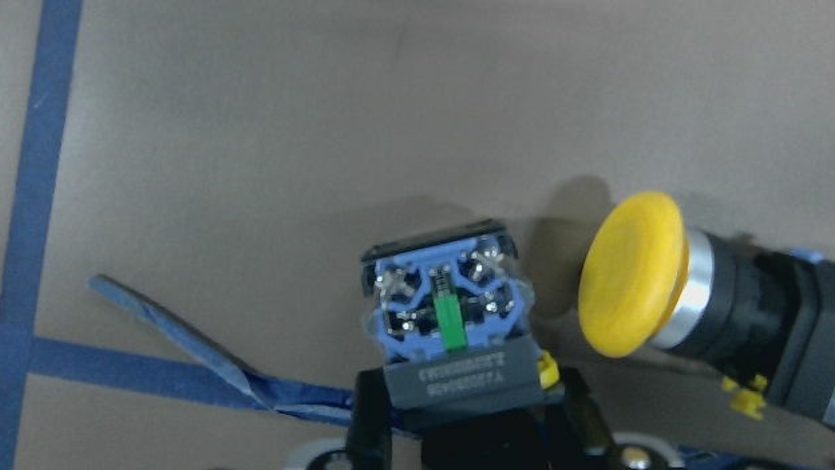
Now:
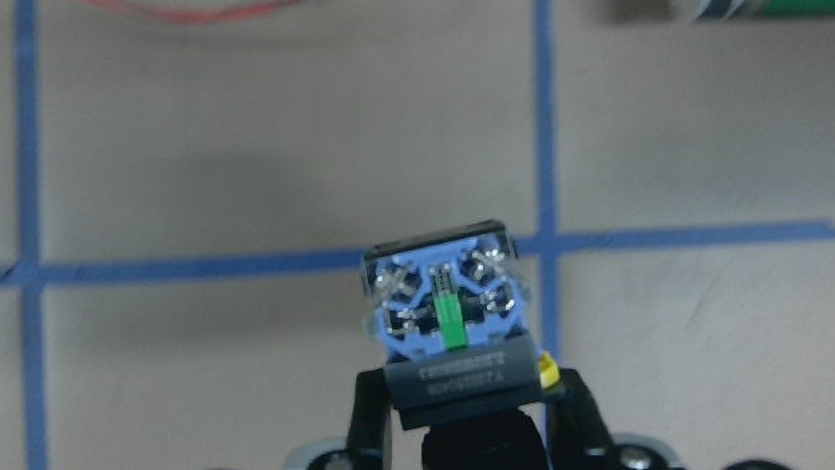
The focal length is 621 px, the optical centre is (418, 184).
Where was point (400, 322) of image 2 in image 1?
moved
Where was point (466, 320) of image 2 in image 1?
moved
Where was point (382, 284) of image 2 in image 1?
moved
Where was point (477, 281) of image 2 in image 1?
moved
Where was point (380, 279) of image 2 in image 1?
moved
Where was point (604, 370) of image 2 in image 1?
out of view
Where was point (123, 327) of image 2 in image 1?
out of view
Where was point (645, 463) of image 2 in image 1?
on the gripper
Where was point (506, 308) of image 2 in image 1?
moved
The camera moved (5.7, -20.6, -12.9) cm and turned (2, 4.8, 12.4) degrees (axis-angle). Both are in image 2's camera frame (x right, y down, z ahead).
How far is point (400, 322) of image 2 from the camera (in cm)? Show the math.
Match in image 1: it moved, so can't triangulate
Depth by eye ≈ 14.3 cm
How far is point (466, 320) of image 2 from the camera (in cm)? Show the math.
Match in image 1: it moved, so can't triangulate
Depth by eye ≈ 14.3 cm
